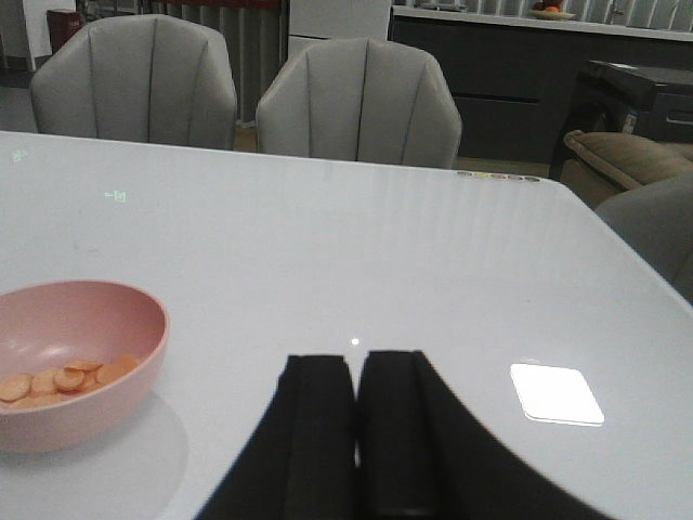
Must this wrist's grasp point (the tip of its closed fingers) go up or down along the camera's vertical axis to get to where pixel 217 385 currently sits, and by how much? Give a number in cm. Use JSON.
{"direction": "down", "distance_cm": 6.6}

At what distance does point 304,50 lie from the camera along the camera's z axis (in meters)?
1.27

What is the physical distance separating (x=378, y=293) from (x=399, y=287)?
0.03 m

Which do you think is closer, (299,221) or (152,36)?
(299,221)

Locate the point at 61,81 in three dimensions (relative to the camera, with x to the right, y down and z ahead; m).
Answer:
(-0.649, -0.380, 1.238)

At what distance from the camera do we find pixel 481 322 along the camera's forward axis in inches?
19.12

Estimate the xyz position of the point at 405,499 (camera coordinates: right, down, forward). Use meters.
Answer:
(0.008, 0.034, 0.073)

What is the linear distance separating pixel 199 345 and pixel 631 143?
1.34 metres

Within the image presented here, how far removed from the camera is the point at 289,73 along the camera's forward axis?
123.3cm

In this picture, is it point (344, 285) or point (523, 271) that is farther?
point (523, 271)

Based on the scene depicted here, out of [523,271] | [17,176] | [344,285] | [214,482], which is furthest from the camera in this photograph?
[17,176]

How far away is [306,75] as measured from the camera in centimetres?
125.3

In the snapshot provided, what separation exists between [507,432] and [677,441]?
0.12 metres

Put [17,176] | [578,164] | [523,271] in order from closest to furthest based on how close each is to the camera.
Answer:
[523,271] → [17,176] → [578,164]

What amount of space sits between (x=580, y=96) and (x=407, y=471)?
7.084 ft

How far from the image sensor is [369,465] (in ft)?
0.26

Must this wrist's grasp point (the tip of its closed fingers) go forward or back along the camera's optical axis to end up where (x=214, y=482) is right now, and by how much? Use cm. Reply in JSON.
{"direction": "forward", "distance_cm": 19.2}

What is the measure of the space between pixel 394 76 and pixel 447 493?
4.162ft

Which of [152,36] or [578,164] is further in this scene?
[578,164]

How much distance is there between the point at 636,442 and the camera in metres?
0.37

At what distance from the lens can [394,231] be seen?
651 mm

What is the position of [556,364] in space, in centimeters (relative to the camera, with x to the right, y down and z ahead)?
(17.4, 9.6, 43.8)

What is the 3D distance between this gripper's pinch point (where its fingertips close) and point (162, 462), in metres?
0.25

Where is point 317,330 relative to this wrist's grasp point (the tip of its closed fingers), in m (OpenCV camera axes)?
(-0.025, 0.039, 0.335)

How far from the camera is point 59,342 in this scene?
37.6cm

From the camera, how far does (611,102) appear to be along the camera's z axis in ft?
5.72

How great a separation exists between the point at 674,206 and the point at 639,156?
28.39 inches
